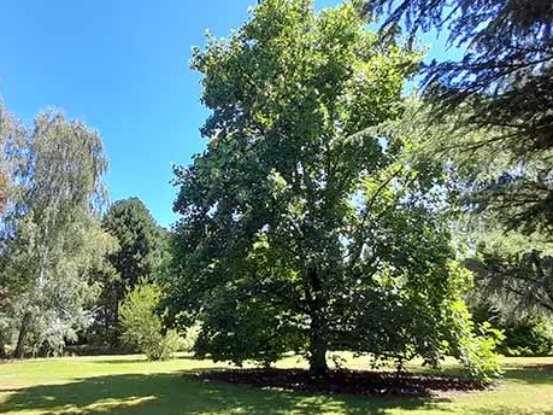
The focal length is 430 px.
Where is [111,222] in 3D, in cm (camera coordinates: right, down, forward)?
(-1577, 144, 4016)

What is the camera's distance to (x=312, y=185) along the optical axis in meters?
12.8

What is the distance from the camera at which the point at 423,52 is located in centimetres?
1354

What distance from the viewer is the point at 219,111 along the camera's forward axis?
13232 mm

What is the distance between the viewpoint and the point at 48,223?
22.6 metres

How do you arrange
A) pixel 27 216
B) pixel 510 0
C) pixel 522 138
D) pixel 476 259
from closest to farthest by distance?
pixel 510 0
pixel 522 138
pixel 476 259
pixel 27 216

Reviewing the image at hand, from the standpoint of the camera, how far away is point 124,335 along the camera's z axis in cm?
2735

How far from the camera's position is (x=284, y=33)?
12.8m

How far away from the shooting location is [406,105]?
9.01m

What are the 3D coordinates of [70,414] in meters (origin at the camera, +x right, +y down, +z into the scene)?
(-3.78, 3.78, 7.72)

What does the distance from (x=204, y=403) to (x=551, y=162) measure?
7.65 meters

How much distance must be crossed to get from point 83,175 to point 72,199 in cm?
149

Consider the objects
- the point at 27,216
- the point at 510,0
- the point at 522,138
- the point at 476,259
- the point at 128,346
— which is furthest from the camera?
the point at 128,346

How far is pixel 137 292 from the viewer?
24.7 m

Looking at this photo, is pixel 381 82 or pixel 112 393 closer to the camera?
pixel 112 393

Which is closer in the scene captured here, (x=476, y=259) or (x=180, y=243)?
(x=180, y=243)

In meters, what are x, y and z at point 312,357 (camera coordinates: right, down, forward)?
(1.01, 4.28, 12.45)

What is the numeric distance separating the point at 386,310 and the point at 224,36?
31.7 ft

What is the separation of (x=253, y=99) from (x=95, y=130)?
15855 millimetres

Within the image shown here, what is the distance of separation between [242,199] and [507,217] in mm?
6077

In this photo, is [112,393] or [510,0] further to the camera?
[112,393]

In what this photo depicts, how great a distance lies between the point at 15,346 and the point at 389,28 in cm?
2979

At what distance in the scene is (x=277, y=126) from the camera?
40.7 feet
